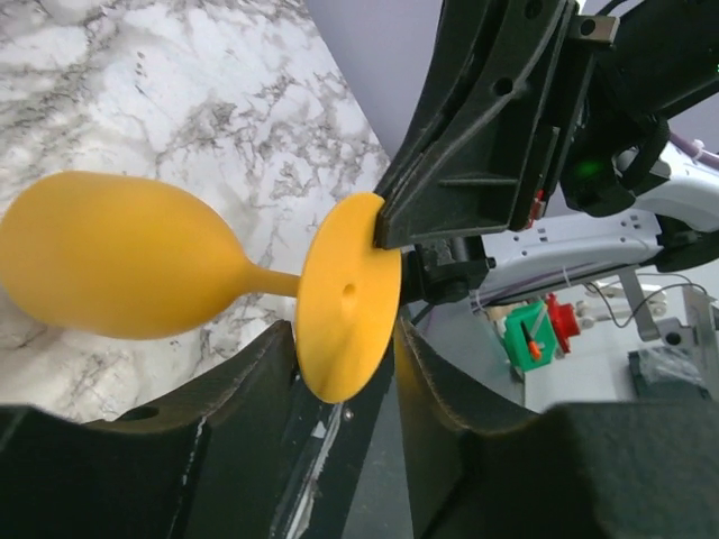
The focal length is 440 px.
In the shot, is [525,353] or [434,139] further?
[525,353]

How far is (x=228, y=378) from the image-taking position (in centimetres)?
9.3

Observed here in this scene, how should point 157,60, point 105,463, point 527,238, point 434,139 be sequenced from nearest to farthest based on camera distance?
point 105,463
point 434,139
point 157,60
point 527,238

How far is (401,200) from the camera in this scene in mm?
164

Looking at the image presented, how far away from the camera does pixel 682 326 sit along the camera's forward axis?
30.73 inches

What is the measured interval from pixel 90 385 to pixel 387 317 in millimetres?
193

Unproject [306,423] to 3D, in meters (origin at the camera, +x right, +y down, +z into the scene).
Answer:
(-0.052, 0.136, 0.400)

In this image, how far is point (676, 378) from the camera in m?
2.349

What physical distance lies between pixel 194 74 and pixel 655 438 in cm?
46.3

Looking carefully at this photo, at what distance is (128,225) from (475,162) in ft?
0.483

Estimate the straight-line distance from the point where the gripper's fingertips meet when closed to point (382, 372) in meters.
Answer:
0.392

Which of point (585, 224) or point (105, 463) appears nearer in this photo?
point (105, 463)

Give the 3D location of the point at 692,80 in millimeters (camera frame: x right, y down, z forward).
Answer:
(167, -99, 221)

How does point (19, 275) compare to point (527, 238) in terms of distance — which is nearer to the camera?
point (19, 275)

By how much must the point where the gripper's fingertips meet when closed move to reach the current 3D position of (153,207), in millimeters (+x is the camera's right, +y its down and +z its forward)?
(-80, -47, 31)

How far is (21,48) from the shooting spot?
282 millimetres

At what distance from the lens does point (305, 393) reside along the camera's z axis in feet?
1.350

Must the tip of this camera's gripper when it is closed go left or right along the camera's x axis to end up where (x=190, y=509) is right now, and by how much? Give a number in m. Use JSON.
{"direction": "left", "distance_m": 0.018}

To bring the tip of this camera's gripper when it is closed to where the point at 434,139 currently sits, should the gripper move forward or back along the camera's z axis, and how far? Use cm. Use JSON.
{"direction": "forward", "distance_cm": 3.0}

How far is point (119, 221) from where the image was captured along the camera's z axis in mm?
174

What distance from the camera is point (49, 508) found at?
3.9 cm

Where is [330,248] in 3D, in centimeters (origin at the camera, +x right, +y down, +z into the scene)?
(-1.0, -0.8, 14.0)

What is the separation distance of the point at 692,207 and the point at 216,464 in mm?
459

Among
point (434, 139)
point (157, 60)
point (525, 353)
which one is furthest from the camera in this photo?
point (525, 353)

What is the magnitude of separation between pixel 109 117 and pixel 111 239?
0.199 metres

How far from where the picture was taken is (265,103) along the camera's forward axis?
19.38 inches

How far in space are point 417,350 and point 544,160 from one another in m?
0.128
